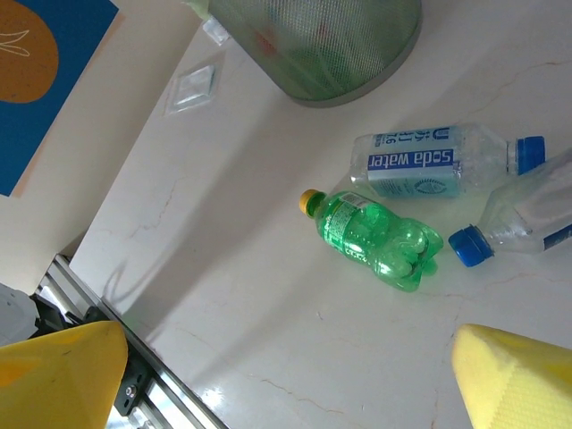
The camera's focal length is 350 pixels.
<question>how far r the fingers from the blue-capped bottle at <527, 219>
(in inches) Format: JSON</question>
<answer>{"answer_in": 9.6}</answer>
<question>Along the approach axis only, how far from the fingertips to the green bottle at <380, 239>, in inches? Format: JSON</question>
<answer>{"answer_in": 7.6}</answer>
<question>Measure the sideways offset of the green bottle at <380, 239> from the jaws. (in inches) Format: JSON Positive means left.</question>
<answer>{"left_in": -3.1}</answer>
